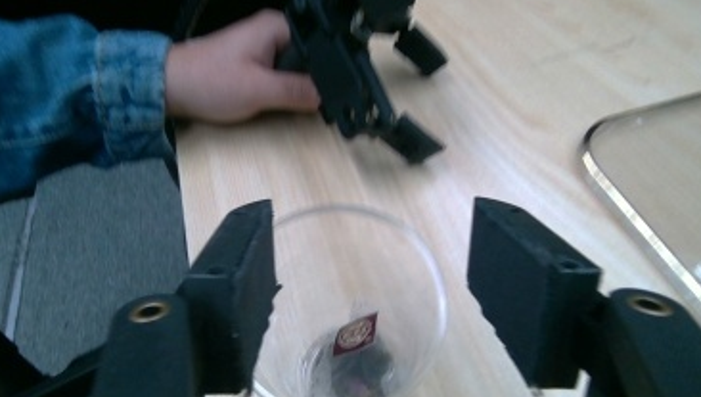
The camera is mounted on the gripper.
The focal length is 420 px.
### Camera-to-spot at pixel (303, 110) range?
(a) 58.0 cm
(b) 32.3 cm
(b)

### Would you say the spot at pixel (558, 37) sits under 20 cm away from the camera?
(a) No
(b) Yes
(a)

### Is the spot at pixel (684, 0) nearer to the point the photo was taken from than the spot at pixel (318, 22)?
(a) No
(b) Yes
(a)

### which of the spot at pixel (556, 252) and the spot at pixel (56, 185) does the camera see from farther away
(a) the spot at pixel (56, 185)
(b) the spot at pixel (556, 252)
(a)

### the depth at the spot at pixel (686, 282)?
(a) 5.2 cm
(b) 10.8 cm
(c) 2.5 cm
(d) 22.4 cm
(d)

### Please determine how far apart the spot at pixel (56, 185) and the spot at pixel (318, 22) are.
(a) 118.8 cm
(b) 61.4 cm
(a)

